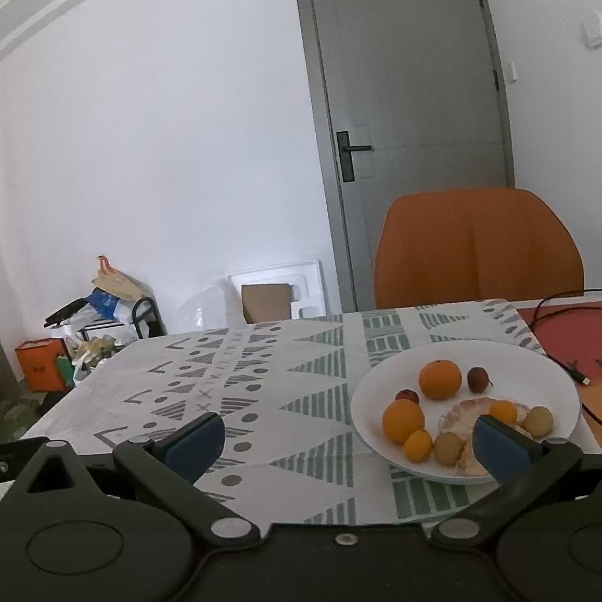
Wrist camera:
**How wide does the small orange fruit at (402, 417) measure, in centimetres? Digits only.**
4

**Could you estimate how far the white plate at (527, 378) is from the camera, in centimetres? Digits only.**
35

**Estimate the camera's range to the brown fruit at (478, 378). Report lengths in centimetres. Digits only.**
37

